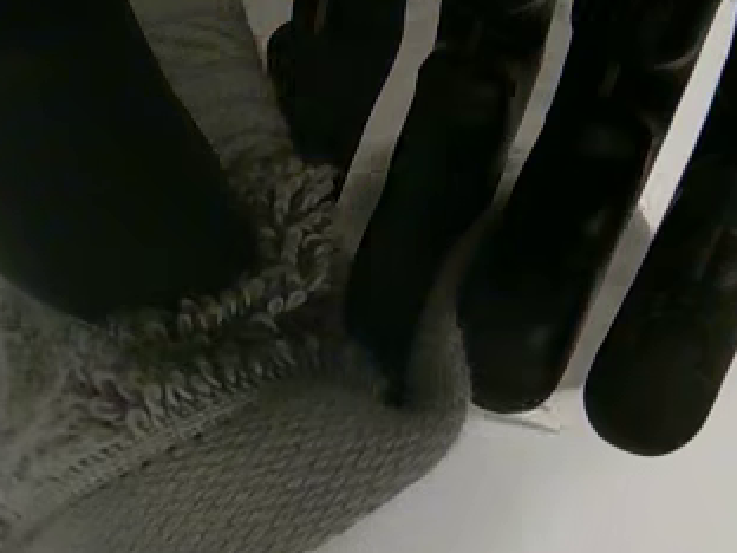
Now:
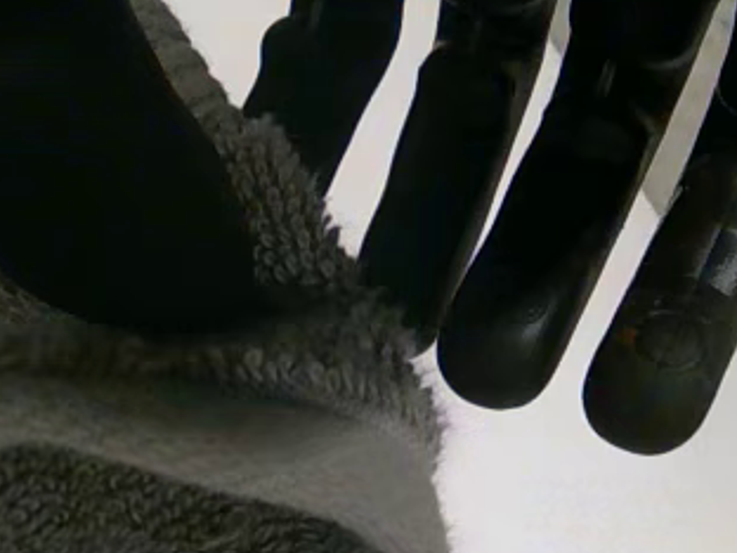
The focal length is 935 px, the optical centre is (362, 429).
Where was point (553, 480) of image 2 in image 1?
out of view
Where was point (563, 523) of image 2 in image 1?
out of view
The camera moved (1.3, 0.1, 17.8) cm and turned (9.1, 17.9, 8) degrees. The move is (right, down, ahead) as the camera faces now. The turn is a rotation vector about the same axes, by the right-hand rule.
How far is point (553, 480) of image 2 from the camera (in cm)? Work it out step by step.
In image 1: out of view, so can't triangulate
Depth by eye ≈ 30.0 cm
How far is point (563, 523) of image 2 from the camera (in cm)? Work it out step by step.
In image 1: out of view, so can't triangulate
Depth by eye ≈ 29.3 cm
